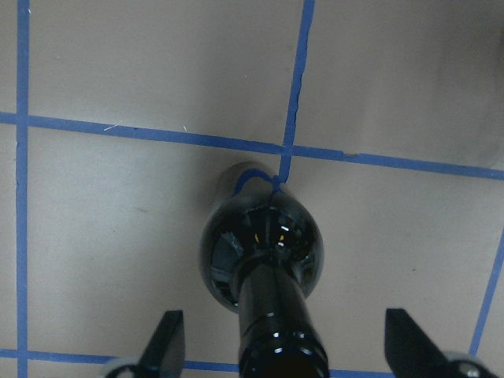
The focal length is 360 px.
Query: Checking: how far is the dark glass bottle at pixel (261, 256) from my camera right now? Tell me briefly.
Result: Estimated at 17.0 cm.
